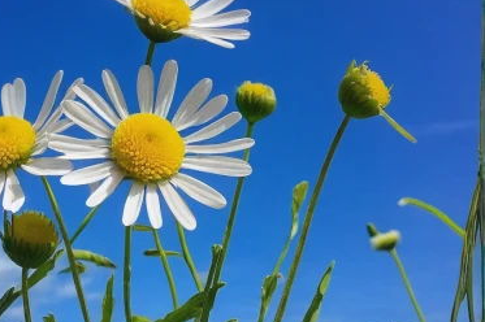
What's the distance to the white daisy flower seen at <151, 144> from the camera position? Give it in cm. Answer: approximately 24.1 cm
Camera distance of the yellow disc floret seen at <147, 148>? Give it in cm. Answer: approximately 24.1 cm
Could you estimate how far the spot at <194, 107> is from the camera? Give it in cm. Answer: approximately 25.2 cm
distance from camera to the spot at <13, 144>? Give it in cm. Answer: approximately 25.1 cm
Estimate the distance from the camera to the spot at <363, 85>. Give it in cm. Answer: approximately 25.5 cm
